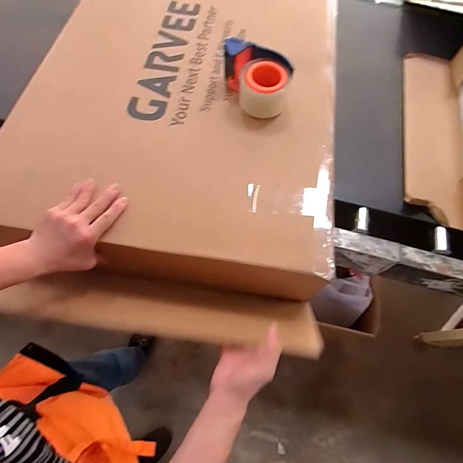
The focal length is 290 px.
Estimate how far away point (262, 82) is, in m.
0.514
